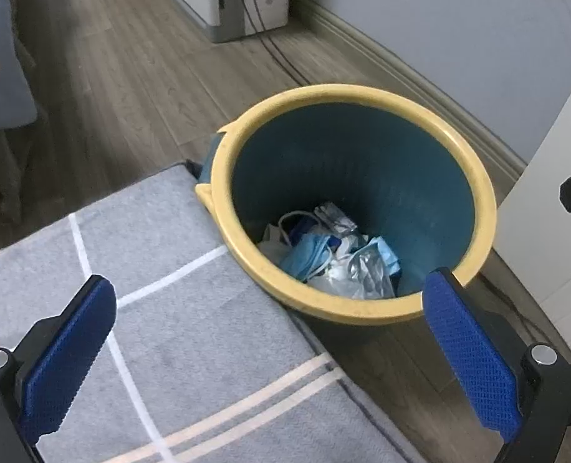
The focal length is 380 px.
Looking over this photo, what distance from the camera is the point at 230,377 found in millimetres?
264

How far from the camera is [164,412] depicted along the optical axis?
0.811 ft

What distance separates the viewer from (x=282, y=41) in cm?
91.5

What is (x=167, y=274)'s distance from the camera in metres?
0.304

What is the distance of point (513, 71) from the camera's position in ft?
1.755

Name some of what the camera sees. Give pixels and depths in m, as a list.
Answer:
- mat [171, 381]: 0.260 m

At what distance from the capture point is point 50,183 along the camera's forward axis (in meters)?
0.630

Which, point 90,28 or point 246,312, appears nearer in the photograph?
point 246,312

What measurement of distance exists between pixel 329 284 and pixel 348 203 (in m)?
0.131

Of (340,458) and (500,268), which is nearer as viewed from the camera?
(340,458)

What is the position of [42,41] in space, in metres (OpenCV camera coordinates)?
(-0.768, -0.568, 0.913)

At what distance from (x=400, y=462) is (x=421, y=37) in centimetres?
74.0

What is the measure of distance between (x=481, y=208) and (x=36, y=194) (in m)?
0.714

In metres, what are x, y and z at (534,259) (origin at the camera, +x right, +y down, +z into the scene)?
(0.391, 0.060, 0.513)

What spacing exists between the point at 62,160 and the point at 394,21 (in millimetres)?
758

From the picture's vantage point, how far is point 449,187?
380 mm

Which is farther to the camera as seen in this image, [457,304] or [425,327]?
[425,327]

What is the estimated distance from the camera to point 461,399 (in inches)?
18.45
